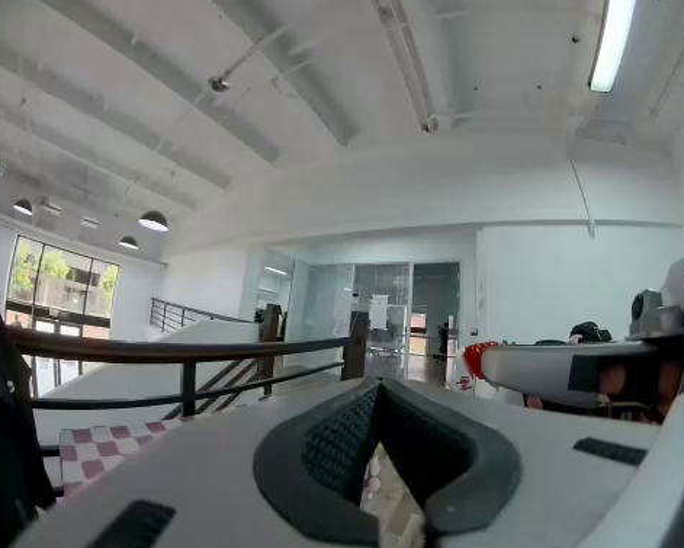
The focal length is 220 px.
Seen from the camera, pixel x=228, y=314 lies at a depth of three hundred forty-nine centimetres.
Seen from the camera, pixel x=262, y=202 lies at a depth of three hundred thirty-four centimetres.
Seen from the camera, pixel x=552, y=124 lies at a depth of one hundred forty-one centimetres.
